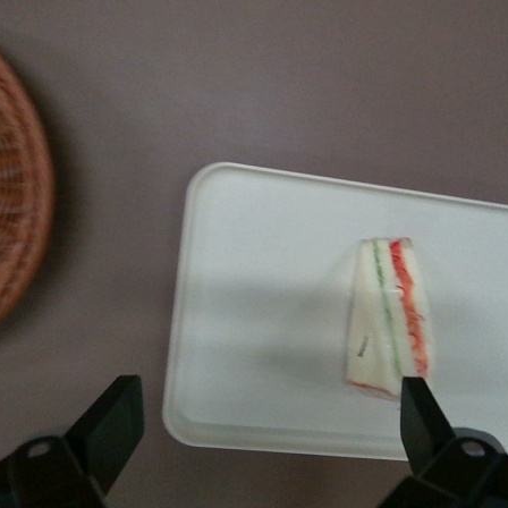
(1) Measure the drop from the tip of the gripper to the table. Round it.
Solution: 10 inches
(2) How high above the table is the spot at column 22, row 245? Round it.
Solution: 2 inches
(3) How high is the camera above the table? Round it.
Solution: 16 inches
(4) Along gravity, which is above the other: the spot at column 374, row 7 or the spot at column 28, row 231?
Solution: the spot at column 28, row 231
